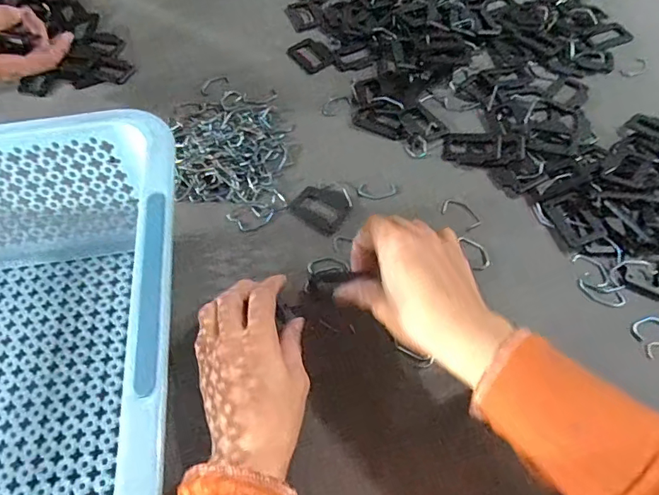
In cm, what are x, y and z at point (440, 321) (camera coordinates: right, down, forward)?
(6.7, 4.5, 29.9)

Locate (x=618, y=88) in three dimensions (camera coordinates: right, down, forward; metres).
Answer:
(0.303, -0.166, 0.518)

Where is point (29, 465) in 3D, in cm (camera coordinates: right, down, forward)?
(-20.6, 15.0, 34.1)

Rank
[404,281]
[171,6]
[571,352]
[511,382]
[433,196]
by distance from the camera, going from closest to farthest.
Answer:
[511,382] < [404,281] < [571,352] < [433,196] < [171,6]

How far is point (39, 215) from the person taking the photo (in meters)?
0.408

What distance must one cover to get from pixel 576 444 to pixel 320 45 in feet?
1.588

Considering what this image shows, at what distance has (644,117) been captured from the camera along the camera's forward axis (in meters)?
0.487

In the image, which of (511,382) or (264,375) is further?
(264,375)

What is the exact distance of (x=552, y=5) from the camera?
569 mm

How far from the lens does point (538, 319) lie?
383mm

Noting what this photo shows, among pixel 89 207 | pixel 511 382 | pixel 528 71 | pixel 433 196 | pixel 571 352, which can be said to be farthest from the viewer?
pixel 528 71

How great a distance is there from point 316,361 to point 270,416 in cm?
6.8

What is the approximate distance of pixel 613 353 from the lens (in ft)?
1.213

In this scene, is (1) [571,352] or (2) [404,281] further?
(1) [571,352]

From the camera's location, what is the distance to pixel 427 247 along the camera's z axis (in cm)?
32.1

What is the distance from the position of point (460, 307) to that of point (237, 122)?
1.036 feet

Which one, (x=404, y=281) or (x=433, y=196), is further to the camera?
(x=433, y=196)

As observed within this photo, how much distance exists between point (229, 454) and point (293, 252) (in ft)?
0.587

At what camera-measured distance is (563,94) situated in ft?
1.680

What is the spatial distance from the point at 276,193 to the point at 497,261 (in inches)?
8.06

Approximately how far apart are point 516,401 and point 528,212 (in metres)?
0.221

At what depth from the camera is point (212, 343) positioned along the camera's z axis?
1.108ft

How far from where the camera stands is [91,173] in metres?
0.381
